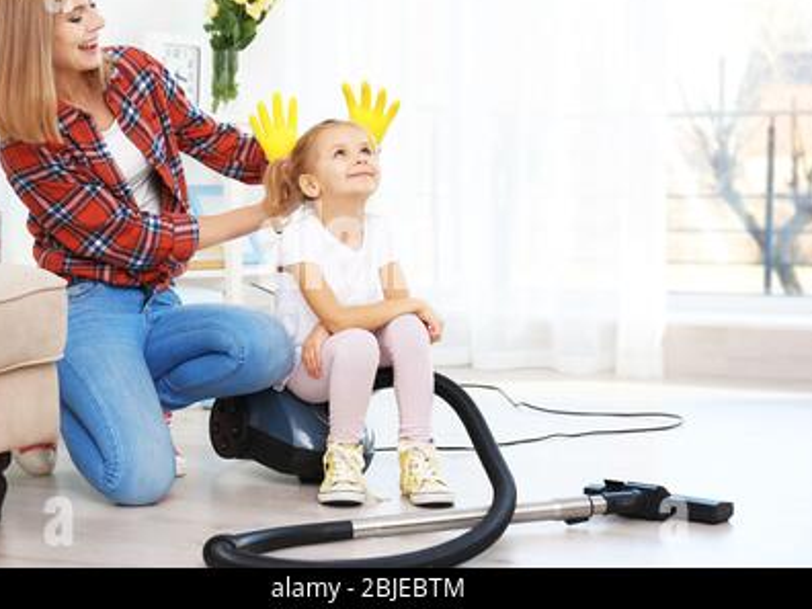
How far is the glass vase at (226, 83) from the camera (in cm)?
354.1
